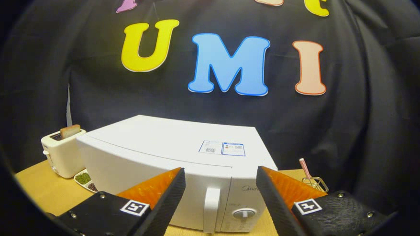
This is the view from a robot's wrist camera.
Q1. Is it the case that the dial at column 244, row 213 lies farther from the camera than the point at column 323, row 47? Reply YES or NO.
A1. NO

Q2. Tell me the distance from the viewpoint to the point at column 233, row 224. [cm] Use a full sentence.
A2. From the viewpoint of this photo, the point at column 233, row 224 is 23.3 cm away.

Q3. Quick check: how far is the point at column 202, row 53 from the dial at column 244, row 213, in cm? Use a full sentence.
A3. Going straight from the point at column 202, row 53 to the dial at column 244, row 213 covers 65.2 cm.

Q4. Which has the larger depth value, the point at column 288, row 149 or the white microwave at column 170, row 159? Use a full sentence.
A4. Measured from the camera, the farther of the point at column 288, row 149 and the white microwave at column 170, row 159 is the point at column 288, row 149.

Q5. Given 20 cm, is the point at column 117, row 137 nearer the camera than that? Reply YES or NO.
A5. NO

